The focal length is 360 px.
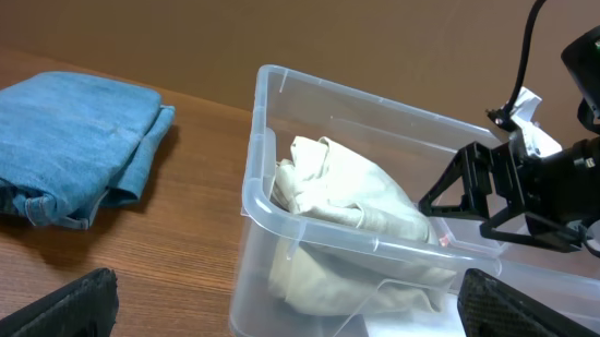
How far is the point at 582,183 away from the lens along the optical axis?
10.68 inches

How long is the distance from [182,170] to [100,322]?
336mm

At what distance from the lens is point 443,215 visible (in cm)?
33.1

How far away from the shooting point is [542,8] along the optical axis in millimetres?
546

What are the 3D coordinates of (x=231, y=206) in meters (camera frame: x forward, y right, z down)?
(0.385, -0.074, 0.041)

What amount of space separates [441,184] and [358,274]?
0.546 feet

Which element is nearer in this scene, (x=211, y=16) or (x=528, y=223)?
(x=528, y=223)

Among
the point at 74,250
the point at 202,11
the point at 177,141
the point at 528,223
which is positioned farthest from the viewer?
the point at 202,11

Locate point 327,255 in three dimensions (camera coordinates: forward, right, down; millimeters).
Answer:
(208, 16, 51)

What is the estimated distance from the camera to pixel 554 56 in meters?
0.59

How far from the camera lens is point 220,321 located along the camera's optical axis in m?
0.27

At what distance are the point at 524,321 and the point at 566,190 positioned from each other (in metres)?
0.27

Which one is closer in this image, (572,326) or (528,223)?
(572,326)

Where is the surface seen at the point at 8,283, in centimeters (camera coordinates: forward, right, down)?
(24.1, -20.3, 8.0)

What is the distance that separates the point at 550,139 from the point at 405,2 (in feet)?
0.99

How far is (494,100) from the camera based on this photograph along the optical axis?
0.63 metres

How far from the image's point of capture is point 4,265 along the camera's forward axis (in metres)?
0.25

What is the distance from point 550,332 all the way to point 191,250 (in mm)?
293

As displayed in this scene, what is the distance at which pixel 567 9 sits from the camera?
55.0cm

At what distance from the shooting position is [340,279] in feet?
0.73

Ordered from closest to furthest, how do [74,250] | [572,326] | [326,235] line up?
1. [572,326]
2. [326,235]
3. [74,250]

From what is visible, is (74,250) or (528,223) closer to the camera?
(74,250)

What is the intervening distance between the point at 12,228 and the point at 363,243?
0.911 feet
